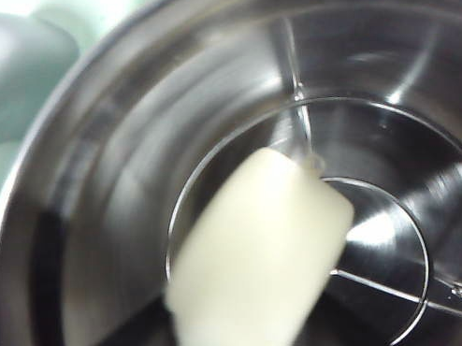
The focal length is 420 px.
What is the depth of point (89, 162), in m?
0.098
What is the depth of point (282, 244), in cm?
9.9
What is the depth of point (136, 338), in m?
0.090
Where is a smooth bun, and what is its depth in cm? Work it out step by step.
Position in the image: (258, 268)
Endpoints: (193, 228), (318, 299)
Span in the image = √((318 − 193)² + (299 − 228)²) = 144 px
Physical span ≈ 3.6 cm
Depth = focal length × physical span / span in the image = 420 × 3.6 / 144 = 10.5 cm
